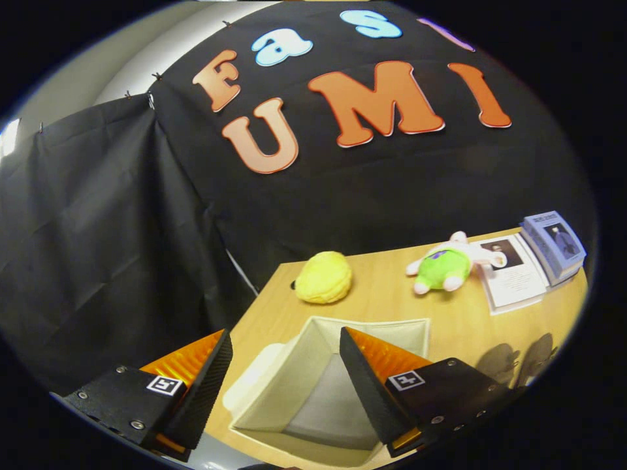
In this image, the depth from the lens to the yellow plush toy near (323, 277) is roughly 52.9 centimeters.
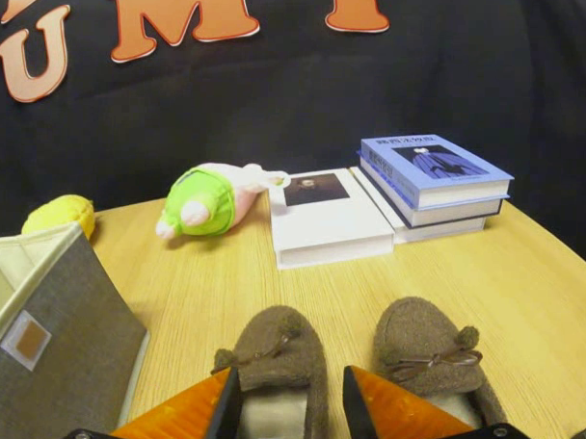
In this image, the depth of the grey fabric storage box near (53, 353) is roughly 15.6 centimeters.
